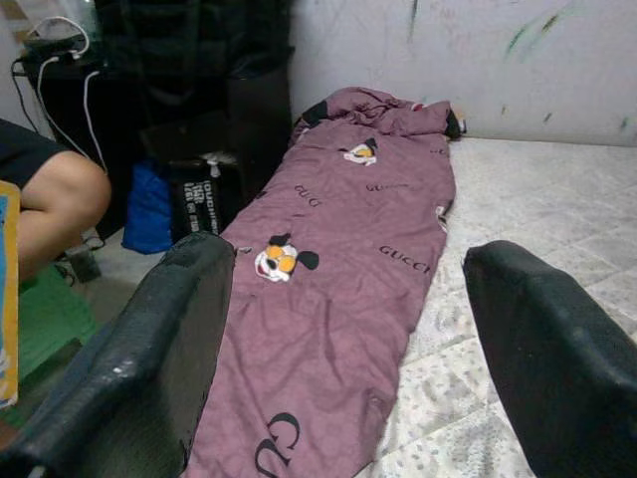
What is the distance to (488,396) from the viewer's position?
19.49 inches

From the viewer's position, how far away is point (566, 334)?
63 mm

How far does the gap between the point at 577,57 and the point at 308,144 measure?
0.732 m

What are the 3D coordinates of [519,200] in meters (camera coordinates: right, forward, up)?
(0.439, 0.886, 0.073)

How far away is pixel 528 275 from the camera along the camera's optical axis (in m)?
0.076

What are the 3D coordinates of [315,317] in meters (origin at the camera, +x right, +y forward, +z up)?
(-0.006, 0.590, -0.121)

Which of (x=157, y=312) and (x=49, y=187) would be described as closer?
(x=157, y=312)

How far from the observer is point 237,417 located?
45.6 centimetres

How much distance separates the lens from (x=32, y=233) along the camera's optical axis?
2.499ft

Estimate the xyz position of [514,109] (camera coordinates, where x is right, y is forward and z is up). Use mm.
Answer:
(557, 1152, 357)

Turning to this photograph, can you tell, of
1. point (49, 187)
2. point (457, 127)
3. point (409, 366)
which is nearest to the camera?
point (409, 366)

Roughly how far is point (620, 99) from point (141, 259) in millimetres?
1528

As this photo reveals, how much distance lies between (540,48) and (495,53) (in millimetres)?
110

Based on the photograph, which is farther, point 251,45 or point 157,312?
point 251,45

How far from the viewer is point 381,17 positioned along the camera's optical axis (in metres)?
1.142

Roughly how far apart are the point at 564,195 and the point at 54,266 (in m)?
1.184

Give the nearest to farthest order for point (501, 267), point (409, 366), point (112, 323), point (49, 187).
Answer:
1. point (112, 323)
2. point (501, 267)
3. point (409, 366)
4. point (49, 187)

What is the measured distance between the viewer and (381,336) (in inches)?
21.79

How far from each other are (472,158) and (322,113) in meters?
0.464

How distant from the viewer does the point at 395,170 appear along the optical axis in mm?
963

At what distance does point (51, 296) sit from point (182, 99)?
1.883ft

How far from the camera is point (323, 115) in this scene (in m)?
1.241

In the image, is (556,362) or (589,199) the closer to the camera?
(556,362)
